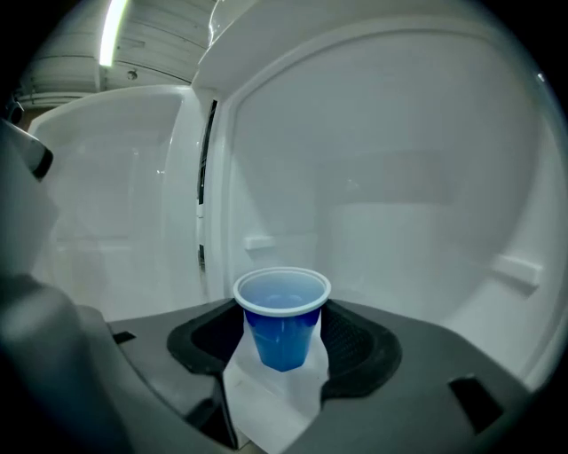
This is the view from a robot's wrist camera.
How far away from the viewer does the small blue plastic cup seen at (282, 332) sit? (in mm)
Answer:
69 mm
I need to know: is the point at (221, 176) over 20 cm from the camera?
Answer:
no
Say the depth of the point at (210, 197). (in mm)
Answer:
106 mm
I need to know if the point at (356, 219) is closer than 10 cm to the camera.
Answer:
no
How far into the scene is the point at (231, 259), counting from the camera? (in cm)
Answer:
11.0 cm
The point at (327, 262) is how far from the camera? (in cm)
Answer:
21.6 cm
